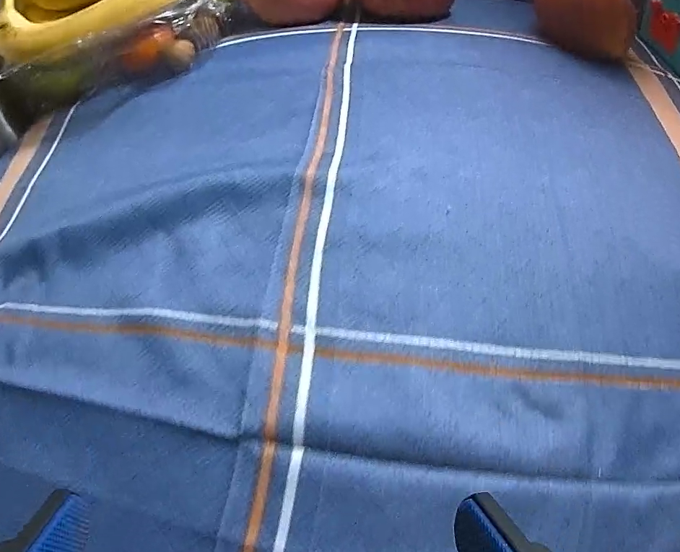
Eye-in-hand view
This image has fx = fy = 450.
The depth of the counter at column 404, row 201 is 188 millimeters.
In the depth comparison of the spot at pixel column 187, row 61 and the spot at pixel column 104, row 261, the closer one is the spot at pixel column 104, row 261.
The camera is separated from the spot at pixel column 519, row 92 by 223 millimeters.
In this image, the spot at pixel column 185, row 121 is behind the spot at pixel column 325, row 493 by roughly 111 millimeters.
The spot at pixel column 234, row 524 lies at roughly 125 millimeters from the camera.
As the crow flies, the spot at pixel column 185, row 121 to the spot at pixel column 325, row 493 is 214 millimeters.
